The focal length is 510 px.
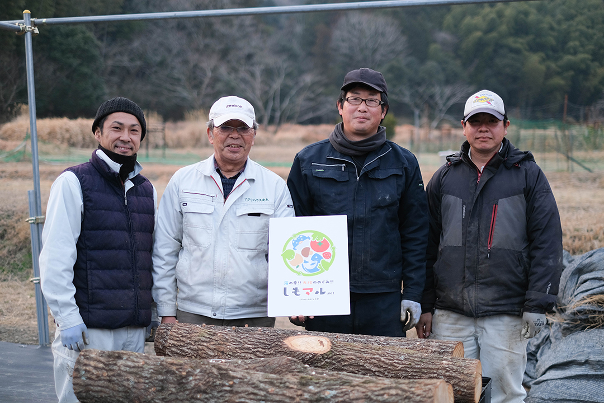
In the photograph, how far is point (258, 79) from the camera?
2036 cm

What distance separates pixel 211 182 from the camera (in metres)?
2.62

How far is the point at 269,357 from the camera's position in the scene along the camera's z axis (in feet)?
6.96

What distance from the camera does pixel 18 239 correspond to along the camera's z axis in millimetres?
7859

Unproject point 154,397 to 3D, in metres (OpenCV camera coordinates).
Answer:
(-0.57, 0.76, 1.98)

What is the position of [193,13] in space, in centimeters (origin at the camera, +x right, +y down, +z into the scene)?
(-86, -150, 406)

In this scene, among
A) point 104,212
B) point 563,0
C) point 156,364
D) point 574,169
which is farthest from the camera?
point 563,0

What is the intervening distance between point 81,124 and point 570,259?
11.7 metres

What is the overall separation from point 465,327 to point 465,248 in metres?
0.44

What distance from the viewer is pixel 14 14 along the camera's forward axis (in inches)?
360

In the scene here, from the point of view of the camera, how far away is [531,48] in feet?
55.9

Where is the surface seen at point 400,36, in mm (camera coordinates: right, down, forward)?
(3834, -6456, 19969)

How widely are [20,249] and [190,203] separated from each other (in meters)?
6.47

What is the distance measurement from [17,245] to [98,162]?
6419 millimetres

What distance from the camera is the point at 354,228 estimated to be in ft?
8.58

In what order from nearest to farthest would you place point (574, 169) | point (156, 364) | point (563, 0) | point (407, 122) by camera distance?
point (156, 364) < point (574, 169) < point (563, 0) < point (407, 122)

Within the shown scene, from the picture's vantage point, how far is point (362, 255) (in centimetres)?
261

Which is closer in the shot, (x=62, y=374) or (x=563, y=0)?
(x=62, y=374)

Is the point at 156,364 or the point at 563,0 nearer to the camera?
the point at 156,364

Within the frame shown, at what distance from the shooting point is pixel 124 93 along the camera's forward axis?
18.4 meters

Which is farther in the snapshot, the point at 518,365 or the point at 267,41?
the point at 267,41

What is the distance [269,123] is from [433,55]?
6689mm

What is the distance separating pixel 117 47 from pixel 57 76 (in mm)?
5130
